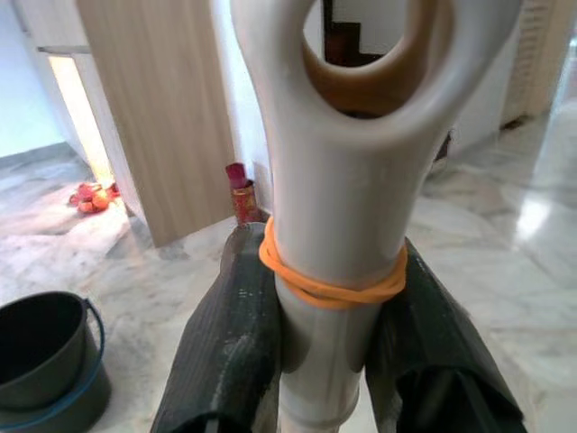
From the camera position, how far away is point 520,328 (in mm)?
1023

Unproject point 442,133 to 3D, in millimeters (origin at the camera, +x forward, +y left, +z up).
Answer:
(74, -30, 16)

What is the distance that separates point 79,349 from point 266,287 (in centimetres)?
96.5

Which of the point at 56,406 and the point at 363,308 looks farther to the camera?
the point at 56,406

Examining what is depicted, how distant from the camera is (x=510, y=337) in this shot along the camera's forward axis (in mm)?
999

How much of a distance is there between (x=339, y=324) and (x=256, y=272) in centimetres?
1.8

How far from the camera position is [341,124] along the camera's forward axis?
2.49 inches

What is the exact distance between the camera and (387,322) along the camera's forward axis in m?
0.07

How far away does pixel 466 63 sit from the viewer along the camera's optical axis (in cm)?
6.0

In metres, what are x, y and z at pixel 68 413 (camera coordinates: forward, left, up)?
(0.849, 0.520, -0.461)

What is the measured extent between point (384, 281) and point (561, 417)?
3.512 ft

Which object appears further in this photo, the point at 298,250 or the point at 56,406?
the point at 56,406

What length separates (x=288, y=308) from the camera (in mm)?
64

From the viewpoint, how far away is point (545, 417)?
83.4 cm

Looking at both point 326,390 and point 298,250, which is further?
point 326,390

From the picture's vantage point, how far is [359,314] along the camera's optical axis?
0.205 feet

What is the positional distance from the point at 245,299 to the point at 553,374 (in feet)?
3.71

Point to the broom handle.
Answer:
(335,244)
